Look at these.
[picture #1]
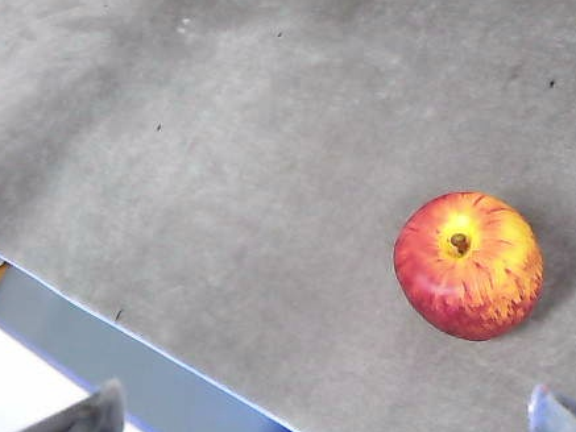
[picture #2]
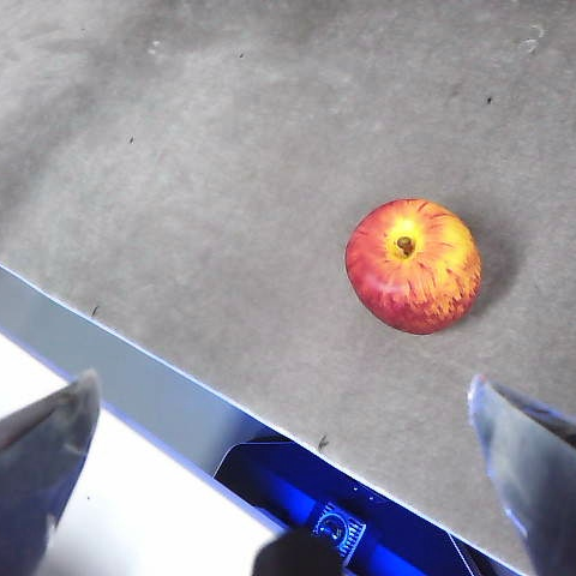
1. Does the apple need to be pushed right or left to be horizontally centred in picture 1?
Left
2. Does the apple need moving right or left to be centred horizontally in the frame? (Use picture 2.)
Left
